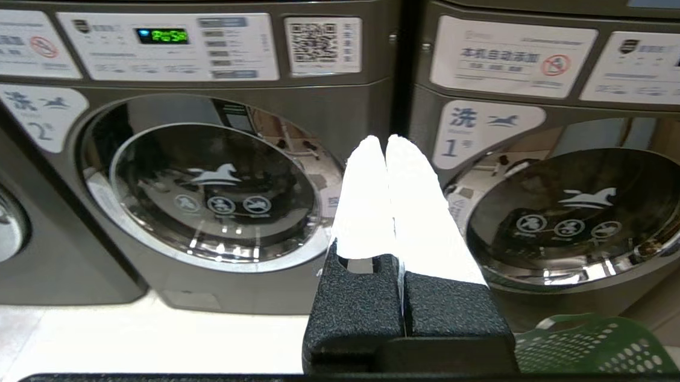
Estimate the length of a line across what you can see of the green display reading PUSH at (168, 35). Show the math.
Actual size ≈ 7.1 cm
Edge pixels: (137, 35), (188, 36)
Size in the image = √((188 − 137)² + (36 − 35)²) = 51 px
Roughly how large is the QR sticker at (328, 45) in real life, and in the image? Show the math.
Actual size ≈ 10.0 cm
Edge pixels: (289, 45), (359, 45)
Size in the image = 359 − 289 = 70 px
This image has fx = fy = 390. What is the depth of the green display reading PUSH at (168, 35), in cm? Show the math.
Distance = focal length × actual size / size in the image = 390 × 7.1 / 51 = 54.3 cm
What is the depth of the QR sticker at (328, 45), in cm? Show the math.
Distance = focal length × actual size / size in the image = 390 × 10.0 / 70 = 55.7 cm
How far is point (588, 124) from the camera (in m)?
0.611
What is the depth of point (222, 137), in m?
0.704
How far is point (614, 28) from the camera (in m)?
0.489
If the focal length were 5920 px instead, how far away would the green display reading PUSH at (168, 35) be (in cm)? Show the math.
Distance = focal length × actual size / size in the image = 5920 × 7.1 / 51 = 824.2 cm
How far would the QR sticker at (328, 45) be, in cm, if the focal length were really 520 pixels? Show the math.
Distance = focal length × actual size / size in the image = 520 × 10.0 / 70 = 74.3 cm
